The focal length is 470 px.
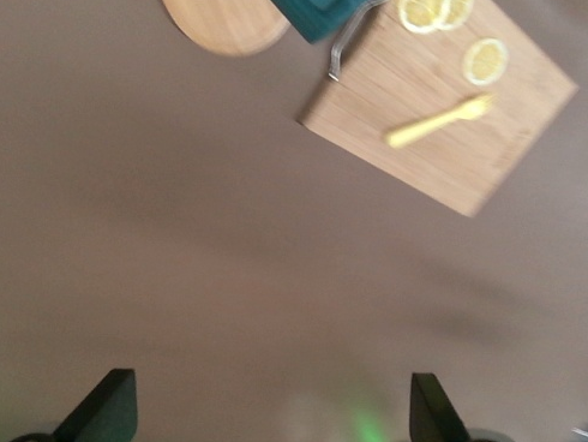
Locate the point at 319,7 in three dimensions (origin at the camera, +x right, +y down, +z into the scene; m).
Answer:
(0.012, -0.103, 0.224)

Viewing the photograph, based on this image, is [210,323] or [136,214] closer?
[136,214]

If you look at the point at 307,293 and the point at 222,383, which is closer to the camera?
the point at 307,293

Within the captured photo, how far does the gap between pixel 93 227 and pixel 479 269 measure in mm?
635

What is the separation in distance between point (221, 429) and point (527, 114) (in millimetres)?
733

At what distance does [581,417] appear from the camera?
1341 mm

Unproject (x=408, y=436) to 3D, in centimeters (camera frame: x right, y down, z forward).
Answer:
(27.0, 50.9, 108.5)

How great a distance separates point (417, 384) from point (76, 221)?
50.3 centimetres

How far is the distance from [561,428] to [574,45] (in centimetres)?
118.5

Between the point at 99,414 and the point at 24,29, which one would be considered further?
the point at 24,29

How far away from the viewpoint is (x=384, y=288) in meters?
0.776

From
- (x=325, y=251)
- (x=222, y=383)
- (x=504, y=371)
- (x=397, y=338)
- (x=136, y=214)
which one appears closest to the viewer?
(x=136, y=214)

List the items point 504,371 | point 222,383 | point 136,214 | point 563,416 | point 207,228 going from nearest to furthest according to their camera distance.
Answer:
point 136,214 → point 207,228 → point 222,383 → point 504,371 → point 563,416

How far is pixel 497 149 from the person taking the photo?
2.206ft

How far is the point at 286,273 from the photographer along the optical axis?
0.691 metres

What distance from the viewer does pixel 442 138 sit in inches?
24.73

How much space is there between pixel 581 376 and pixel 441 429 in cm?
134.2

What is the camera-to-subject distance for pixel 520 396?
1.147m

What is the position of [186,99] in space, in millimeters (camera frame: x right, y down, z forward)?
(-117, -133, 510)

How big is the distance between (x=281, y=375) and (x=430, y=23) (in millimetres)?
601

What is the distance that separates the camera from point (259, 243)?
646mm

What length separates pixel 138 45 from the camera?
0.467 meters

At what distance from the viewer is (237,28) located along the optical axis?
0.479m
